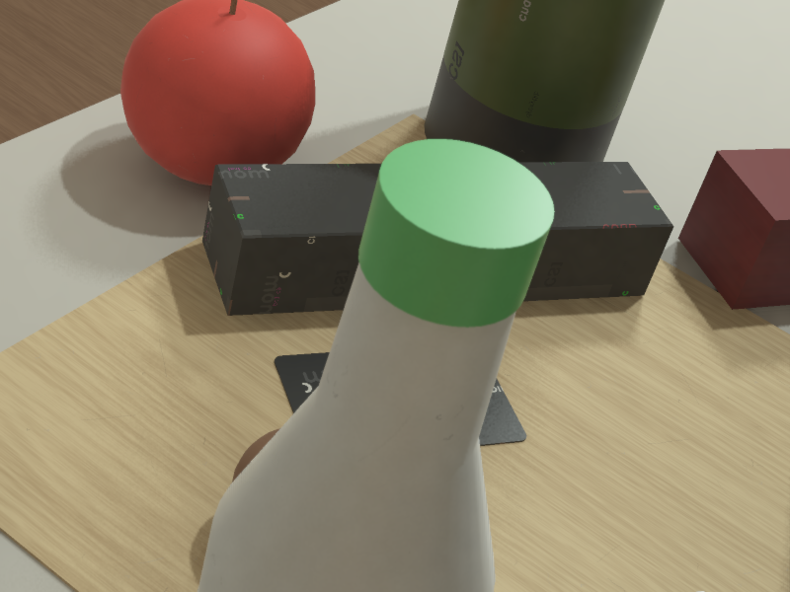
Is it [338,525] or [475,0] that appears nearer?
[338,525]

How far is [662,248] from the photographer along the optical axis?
60.0 centimetres

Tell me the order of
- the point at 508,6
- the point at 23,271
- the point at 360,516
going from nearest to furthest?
the point at 360,516, the point at 23,271, the point at 508,6

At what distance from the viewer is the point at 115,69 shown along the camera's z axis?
179.8cm

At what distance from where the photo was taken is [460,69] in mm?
638

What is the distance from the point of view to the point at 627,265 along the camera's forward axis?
601 mm

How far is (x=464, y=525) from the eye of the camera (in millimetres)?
270

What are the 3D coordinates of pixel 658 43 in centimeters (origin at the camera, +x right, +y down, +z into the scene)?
(15.0, -14.4, 80.9)

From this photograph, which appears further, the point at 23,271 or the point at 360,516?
the point at 23,271

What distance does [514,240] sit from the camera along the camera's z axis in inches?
8.98

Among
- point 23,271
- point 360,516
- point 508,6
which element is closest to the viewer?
point 360,516

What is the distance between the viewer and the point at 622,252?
0.59m

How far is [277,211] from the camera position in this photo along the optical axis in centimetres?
53.9

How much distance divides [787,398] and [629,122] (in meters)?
0.20

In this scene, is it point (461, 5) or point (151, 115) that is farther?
point (461, 5)

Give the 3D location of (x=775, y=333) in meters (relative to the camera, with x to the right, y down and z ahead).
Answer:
(0.166, 0.016, 0.619)

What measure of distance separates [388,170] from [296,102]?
34.9cm

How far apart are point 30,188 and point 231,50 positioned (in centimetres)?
10.3

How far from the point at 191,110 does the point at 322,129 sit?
11.4 centimetres

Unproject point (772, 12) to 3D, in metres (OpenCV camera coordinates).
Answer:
(0.233, -0.175, 0.876)

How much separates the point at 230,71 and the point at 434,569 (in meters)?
0.33

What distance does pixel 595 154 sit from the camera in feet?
2.15

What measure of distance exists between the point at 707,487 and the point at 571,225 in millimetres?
119
